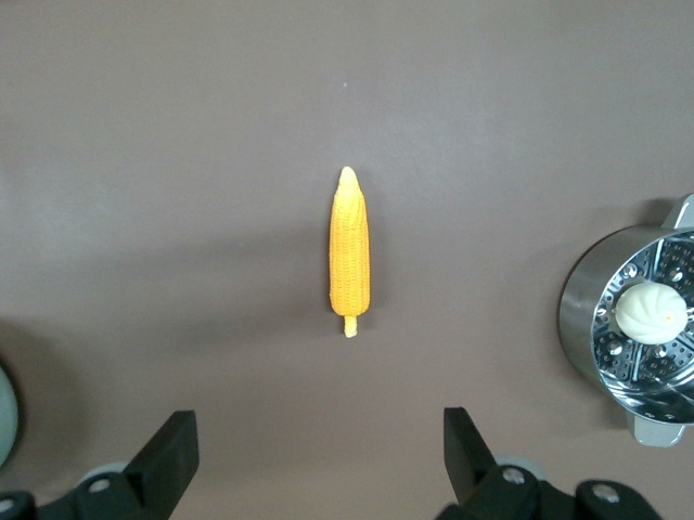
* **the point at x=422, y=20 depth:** 498 millimetres
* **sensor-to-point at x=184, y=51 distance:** 500 millimetres
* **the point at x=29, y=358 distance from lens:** 558 millimetres
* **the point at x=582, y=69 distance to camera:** 508 millimetres
